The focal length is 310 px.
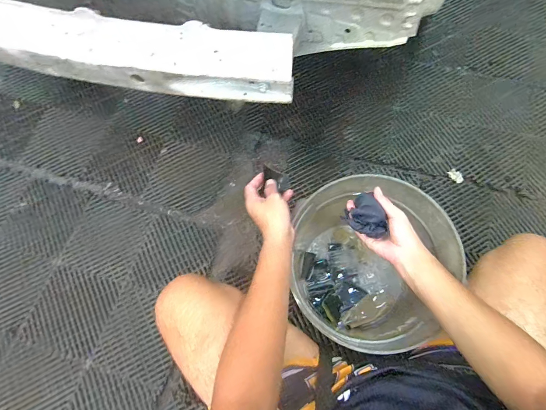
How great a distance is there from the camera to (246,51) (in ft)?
1.585

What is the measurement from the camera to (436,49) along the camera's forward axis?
987 millimetres

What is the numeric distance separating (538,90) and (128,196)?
4.256ft

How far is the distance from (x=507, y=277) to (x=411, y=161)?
1.527 feet

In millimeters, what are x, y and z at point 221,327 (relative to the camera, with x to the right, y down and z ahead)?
(-82, 201, 518)

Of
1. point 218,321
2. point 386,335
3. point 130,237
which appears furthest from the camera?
point 130,237

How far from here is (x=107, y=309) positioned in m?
0.836

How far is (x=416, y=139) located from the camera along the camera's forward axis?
0.922m

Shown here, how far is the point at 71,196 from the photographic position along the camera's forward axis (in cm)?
95.2

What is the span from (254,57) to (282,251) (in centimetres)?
30.3

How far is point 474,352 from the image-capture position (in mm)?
404

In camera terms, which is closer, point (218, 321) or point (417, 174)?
point (218, 321)

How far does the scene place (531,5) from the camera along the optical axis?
104.5 centimetres

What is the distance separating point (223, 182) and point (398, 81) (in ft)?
2.109

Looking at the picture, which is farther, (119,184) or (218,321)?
(119,184)

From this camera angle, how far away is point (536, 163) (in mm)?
841

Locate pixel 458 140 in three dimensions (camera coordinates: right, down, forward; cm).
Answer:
(56.5, -19.6, 90.0)

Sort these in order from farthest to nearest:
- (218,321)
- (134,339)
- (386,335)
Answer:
(134,339) > (386,335) > (218,321)

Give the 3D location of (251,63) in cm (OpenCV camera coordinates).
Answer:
(-3.1, -21.7, 48.2)

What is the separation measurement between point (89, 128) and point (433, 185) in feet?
3.470

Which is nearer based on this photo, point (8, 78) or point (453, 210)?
point (453, 210)

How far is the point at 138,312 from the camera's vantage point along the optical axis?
0.830m

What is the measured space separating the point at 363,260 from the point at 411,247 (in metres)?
0.318
